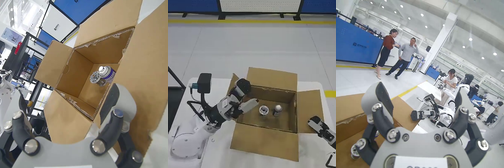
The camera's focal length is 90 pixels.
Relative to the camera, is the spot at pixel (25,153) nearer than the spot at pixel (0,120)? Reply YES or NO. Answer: YES
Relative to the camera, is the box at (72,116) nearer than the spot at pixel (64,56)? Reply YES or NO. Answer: YES
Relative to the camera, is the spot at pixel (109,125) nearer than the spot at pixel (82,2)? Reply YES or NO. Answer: YES
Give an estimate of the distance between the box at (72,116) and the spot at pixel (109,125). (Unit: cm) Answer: 19.8 cm
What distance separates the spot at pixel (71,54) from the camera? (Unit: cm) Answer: 48.1 cm
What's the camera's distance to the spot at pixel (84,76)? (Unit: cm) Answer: 53.5 cm
